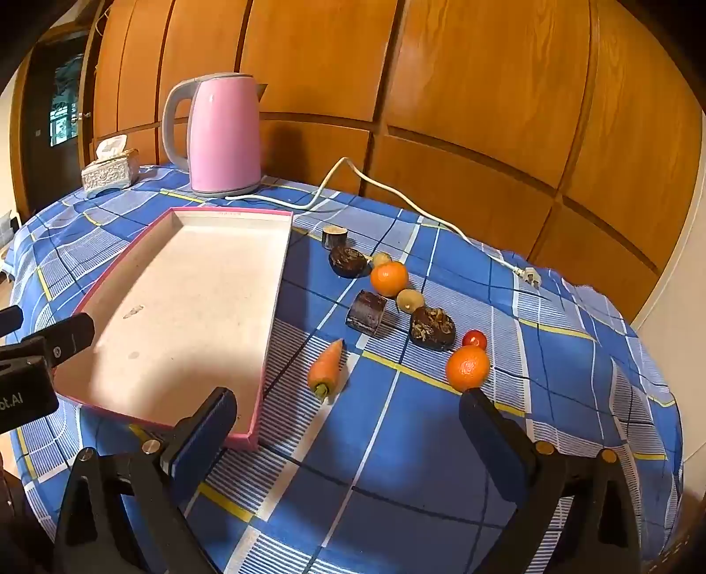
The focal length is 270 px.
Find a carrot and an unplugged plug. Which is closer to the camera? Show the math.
Carrot: at (326, 366), depth ≈ 18.8 cm
Unplugged plug: at (529, 277), depth ≈ 37.5 cm
Comparison: 18.8 < 37.5
Closer: carrot
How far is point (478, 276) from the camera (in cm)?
36.7
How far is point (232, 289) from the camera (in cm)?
25.3
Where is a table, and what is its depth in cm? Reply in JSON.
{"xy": [397, 441], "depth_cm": 17.0}
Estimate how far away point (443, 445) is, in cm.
17.1
